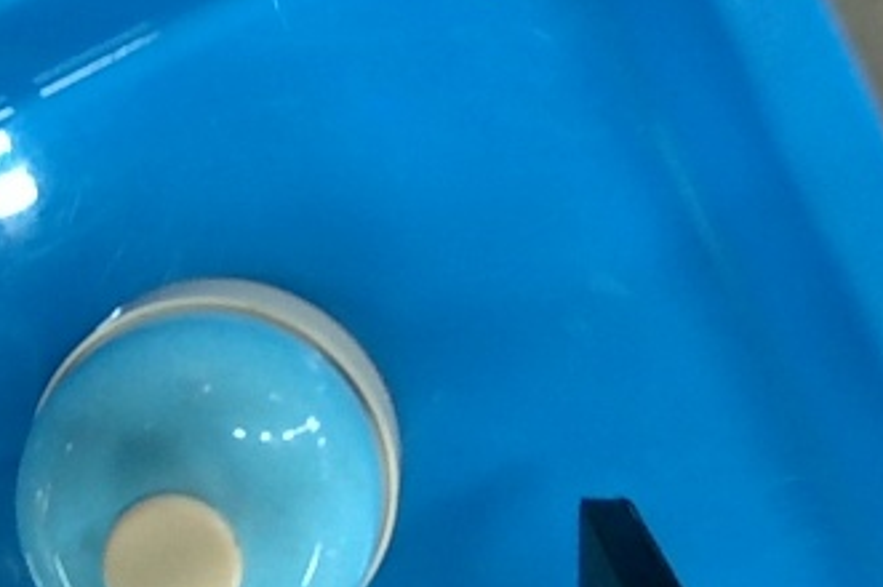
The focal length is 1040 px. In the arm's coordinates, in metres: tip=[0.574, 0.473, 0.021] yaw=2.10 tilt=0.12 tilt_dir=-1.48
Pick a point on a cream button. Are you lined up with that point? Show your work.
Cream button: at (172, 553)
Spot straight below the gripper: (273, 521)
Error right in the picture ≈ -0.011 m
Error up in the picture ≈ 0.004 m
Picture right, in the arm's axes = (cos(yaw), sin(yaw)) = (cos(2.10), sin(2.10)) = (-0.505, 0.863)
Picture up, in the arm's axes = (-sin(yaw), cos(yaw)) = (-0.863, -0.505)
Move = error right × picture right + error up × picture up = -0.011 × (-0.505, 0.863) + 0.004 × (-0.863, -0.505) = (0.002, -0.012) m
New position = tip + move = (0.574, 0.473) + (0.002, -0.012) = (0.576, 0.461) m
Distance to move = √(0.002² + (-0.012)²) = 0.012 m
Lined up (within 0.02 m)? 0.012 < 0.02, so yes
